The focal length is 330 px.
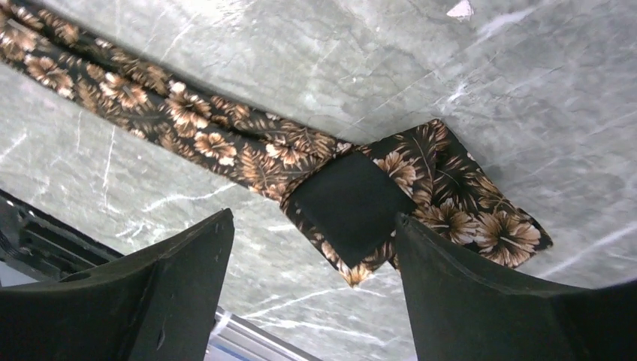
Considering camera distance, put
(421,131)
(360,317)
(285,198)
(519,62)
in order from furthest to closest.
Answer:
(360,317) > (285,198) > (421,131) > (519,62)

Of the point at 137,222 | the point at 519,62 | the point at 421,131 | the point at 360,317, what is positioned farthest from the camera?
the point at 360,317

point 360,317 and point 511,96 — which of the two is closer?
point 511,96

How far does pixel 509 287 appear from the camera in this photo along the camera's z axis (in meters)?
0.07

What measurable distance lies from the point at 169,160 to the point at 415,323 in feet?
0.60

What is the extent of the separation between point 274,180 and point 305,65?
2.87 inches

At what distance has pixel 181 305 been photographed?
9.7 cm

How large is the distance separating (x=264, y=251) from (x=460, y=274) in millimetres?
199

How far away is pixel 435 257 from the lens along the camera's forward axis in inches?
3.73

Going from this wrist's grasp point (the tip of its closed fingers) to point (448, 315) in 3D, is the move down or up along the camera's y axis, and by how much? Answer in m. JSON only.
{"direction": "down", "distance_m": 0.017}

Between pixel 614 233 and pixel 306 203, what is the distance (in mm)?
178

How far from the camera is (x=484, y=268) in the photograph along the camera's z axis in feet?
0.27

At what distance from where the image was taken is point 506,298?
5.8 cm

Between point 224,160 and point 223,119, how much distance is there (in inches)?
1.04

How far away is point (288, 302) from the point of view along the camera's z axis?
295 millimetres

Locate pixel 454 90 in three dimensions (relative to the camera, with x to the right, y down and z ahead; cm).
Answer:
(6.2, -4.2, 15.5)

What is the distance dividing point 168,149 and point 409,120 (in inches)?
5.68

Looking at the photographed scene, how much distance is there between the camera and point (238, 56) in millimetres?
165

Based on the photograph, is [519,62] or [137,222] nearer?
[519,62]

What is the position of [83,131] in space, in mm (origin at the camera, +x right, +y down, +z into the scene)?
(-163, -32, 218)

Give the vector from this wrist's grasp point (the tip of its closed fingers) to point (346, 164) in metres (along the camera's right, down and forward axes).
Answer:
(0.017, -0.026, 0.024)

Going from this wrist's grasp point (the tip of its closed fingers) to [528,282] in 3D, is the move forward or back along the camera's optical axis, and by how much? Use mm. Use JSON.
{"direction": "back", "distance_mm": 78}

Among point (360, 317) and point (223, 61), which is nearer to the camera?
point (223, 61)

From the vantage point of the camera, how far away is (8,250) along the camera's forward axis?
1.067 feet

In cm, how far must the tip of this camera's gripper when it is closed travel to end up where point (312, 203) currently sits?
2.5

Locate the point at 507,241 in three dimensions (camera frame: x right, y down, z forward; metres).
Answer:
(0.087, 0.030, 0.155)

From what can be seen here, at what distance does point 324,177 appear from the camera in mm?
175
